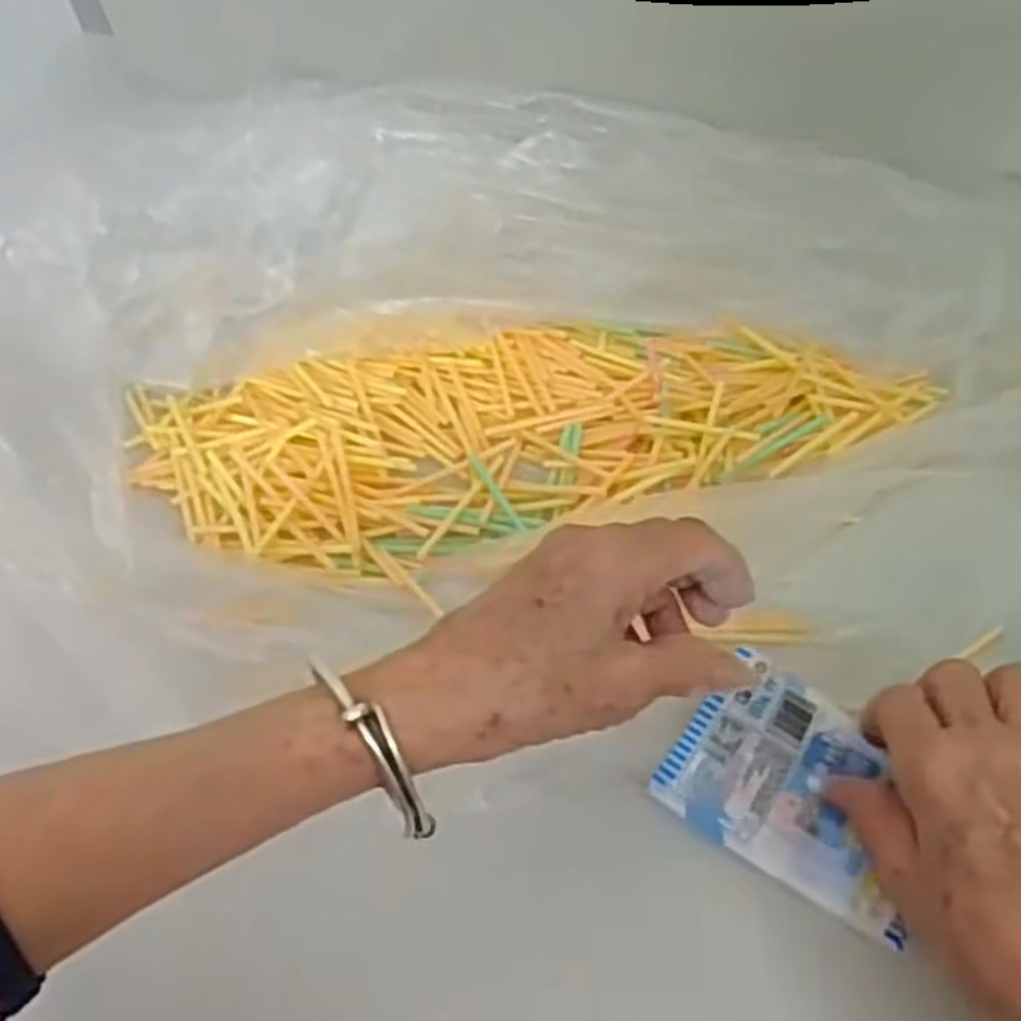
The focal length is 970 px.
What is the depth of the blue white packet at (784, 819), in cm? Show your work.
Endpoints: (649, 779), (906, 943)
Actual size ~ 11.8 cm
Size in pixels = sqrt((906 - 649)**2 + (943 - 779)**2) = 305 px
Distance from the camera = focal length * actual size / size in pixels = 970 * 11.8 / 305 = 37.5 cm
